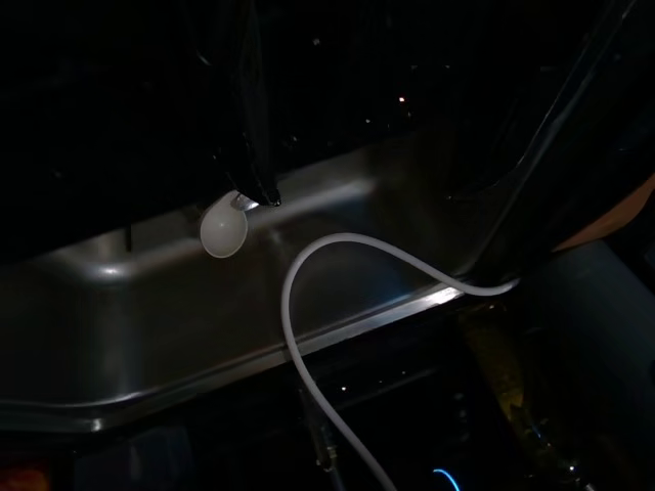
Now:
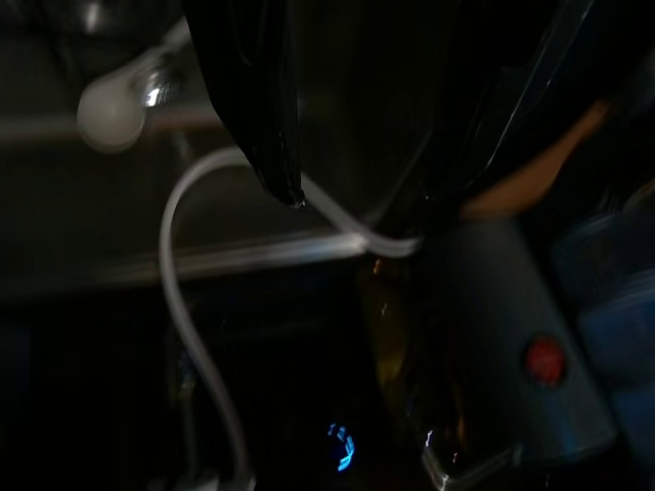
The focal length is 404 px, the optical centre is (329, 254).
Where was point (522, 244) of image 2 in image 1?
[619, 265]
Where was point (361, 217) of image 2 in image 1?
[453, 273]
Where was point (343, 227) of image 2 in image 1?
[437, 286]
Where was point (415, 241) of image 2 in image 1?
[510, 284]
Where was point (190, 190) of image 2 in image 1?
[297, 277]
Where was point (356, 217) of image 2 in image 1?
[448, 274]
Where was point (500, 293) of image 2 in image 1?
[612, 317]
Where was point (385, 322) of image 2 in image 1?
[497, 361]
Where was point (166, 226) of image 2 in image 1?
[286, 314]
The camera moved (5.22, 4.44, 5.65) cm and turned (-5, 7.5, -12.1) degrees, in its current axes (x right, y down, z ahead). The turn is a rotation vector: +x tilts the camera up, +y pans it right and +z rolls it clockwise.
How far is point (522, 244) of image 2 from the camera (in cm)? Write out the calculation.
In image 1: (619, 265)
Lens distortion: small
Without the rotation = (619, 265) rotated by (5, -7.5, 12.1) degrees = (540, 281)
Parallax in y = 281 - 244 = 37 px
Pixels from centre = 281 - 254 = 27 px
Depth = (focal length × move down - pixels from centre × move ahead) / parallax = (404 × 4.44 - 27 × 5.65) / 37 = (1793.76 - 152.55) / 37 = 1641.21 / 37 = 44.4 cm
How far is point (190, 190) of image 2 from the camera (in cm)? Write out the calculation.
In image 1: (297, 277)
Lens distortion: small
Without the rotation = (297, 277) rotated by (5, -7.5, 12.1) degrees = (243, 229)
Parallax in x = 243 - 190 = 53 px
Pixels from centre = 243 - 329 = -86 px
Depth = (focal length × move right - pixels from centre × move ahead) / parallax = (404 × 5.22 - (-86) × 5.65) / 53 = (2108.88 - (-485.9)) / 53 = 2594.78 / 53 = 49.0 cm
